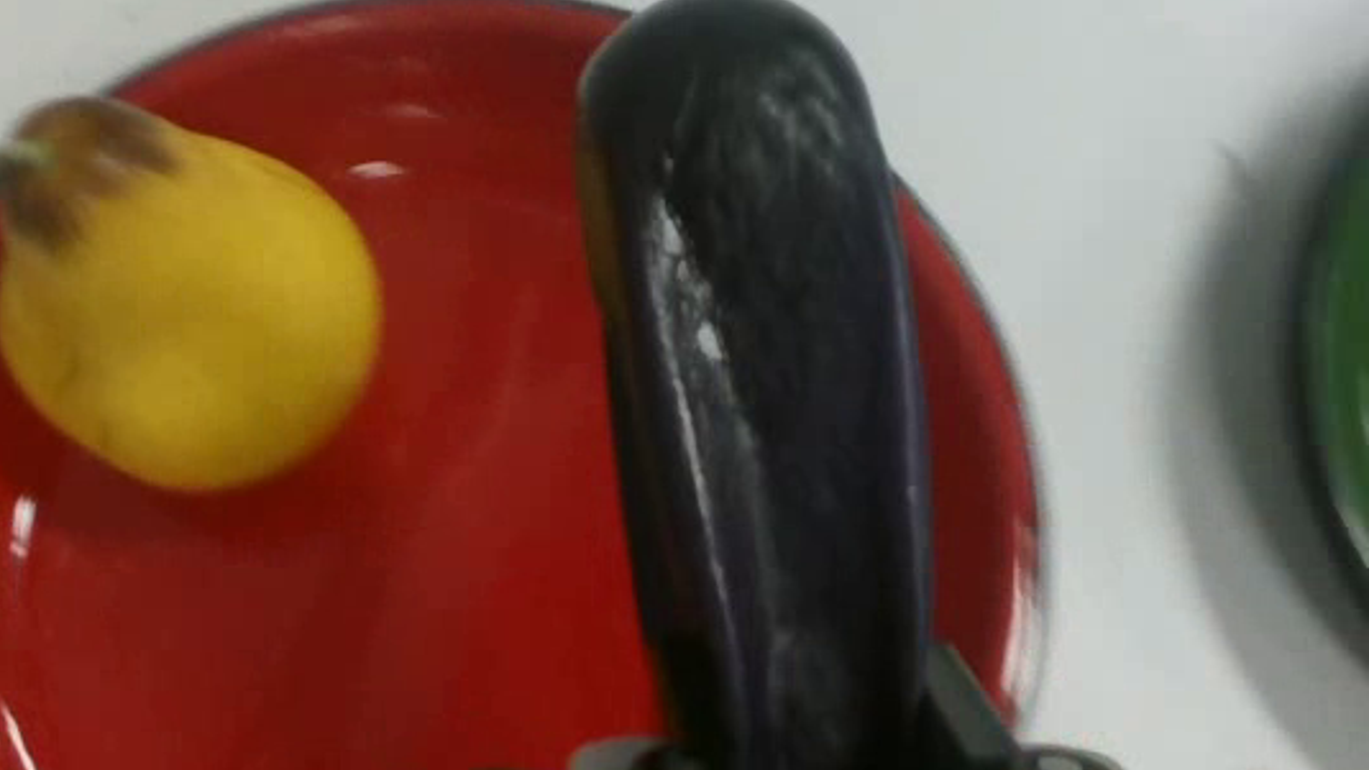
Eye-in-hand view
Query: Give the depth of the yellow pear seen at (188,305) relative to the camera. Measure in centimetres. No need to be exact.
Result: 29 centimetres
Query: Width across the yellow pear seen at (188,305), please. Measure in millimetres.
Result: 79 millimetres
